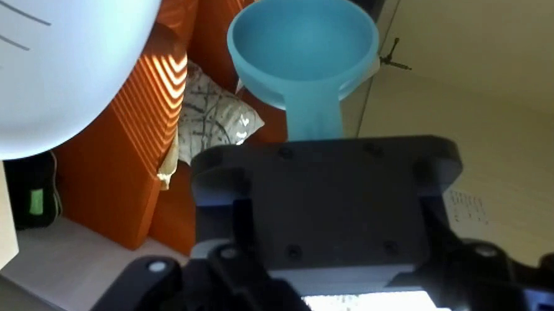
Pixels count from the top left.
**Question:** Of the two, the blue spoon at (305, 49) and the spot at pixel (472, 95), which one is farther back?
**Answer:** spot at pixel (472, 95)

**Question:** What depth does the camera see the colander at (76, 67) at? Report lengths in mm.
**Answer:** 336

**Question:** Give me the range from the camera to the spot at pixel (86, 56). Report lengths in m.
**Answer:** 0.343

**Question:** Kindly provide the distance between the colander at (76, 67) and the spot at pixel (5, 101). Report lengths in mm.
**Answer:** 65

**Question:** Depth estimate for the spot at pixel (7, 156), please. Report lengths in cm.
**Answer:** 25.4

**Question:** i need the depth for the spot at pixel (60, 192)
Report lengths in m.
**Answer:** 1.233

